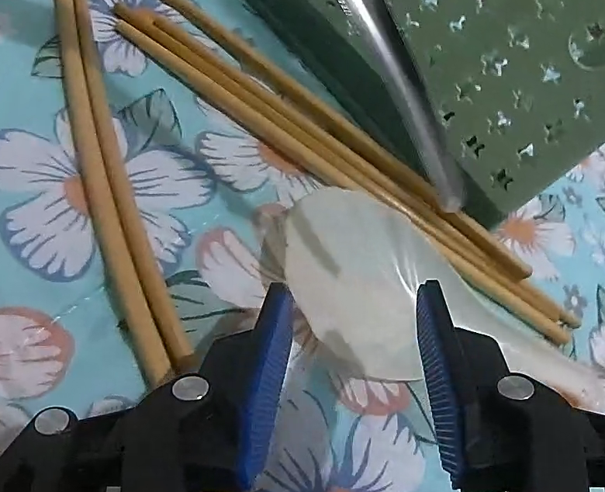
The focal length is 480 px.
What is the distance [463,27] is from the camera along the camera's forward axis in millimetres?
162

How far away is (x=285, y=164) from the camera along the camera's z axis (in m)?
0.173

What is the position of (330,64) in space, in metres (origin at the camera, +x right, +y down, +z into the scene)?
(0.012, -0.082, 0.206)

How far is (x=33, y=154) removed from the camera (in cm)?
12.6

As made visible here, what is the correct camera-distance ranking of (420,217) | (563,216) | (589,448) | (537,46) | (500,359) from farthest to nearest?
(563,216) > (420,217) > (537,46) > (500,359) > (589,448)

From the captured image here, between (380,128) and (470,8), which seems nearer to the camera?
(470,8)

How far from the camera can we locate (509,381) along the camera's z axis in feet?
0.255

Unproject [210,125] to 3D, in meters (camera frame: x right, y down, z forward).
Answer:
(-0.034, -0.042, 0.166)

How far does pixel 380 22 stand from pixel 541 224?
0.173m

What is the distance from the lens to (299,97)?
18.4cm

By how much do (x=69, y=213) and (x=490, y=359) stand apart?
0.114 m

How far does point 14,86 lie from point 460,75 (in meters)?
0.166

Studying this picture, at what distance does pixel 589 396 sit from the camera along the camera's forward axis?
179 mm

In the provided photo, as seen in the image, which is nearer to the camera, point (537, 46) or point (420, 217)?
point (537, 46)

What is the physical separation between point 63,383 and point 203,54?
130 millimetres

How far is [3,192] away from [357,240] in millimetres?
115

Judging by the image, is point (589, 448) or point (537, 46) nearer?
point (589, 448)

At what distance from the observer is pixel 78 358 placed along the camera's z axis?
112 mm

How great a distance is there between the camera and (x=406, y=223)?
0.562ft

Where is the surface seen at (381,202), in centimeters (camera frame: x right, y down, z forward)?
(2.9, -1.6, 17.3)

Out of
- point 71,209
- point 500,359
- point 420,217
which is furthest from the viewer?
point 420,217

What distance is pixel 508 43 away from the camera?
15.3cm

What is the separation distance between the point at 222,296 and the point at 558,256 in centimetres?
17.6
